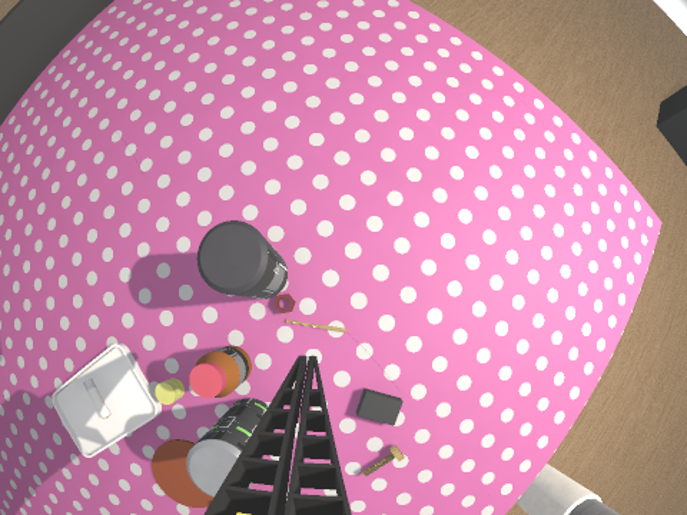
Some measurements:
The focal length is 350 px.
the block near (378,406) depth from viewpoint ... 33.3 cm
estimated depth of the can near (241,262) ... 23.1 cm
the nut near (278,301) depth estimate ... 35.0 cm
